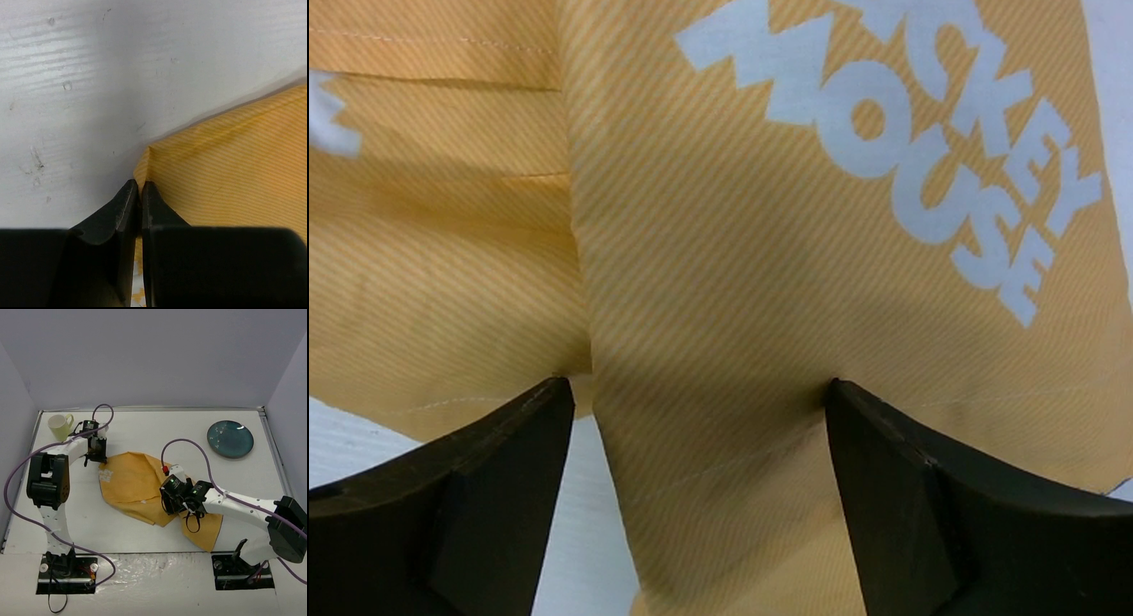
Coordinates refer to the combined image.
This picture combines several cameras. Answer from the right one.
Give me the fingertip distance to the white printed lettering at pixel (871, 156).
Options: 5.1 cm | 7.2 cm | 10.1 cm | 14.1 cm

7.2 cm

